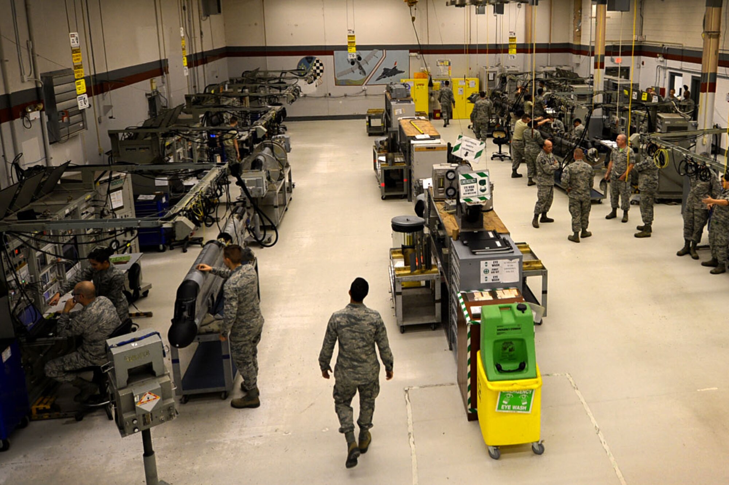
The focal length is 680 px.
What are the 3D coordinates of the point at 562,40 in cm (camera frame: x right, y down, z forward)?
(720, -734, 2467)

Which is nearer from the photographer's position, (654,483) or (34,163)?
(654,483)

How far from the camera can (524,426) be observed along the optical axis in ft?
17.5

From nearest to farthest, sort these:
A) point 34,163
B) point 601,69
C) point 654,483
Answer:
point 654,483, point 34,163, point 601,69

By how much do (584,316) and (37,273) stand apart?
6177mm

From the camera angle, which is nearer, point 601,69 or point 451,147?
point 451,147

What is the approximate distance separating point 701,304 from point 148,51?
1171cm

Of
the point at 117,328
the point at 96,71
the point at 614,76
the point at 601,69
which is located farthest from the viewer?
the point at 614,76

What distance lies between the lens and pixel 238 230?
841 centimetres

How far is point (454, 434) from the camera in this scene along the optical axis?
573 cm

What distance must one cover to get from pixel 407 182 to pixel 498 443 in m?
8.48

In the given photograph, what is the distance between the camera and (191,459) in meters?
5.53

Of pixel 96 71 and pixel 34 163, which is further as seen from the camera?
pixel 96 71

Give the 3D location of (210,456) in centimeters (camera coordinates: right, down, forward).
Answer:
(-127, 176, 558)

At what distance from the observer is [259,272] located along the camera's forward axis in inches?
383

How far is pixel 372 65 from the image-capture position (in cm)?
2422

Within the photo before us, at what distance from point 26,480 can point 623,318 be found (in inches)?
246

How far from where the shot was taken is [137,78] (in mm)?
13664

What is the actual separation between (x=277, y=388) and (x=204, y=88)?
1478cm

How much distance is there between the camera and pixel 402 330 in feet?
25.2

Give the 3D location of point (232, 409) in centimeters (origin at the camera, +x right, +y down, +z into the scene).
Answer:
(-122, 154, 628)

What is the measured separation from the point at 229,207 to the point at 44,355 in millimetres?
3189

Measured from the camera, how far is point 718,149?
1523cm
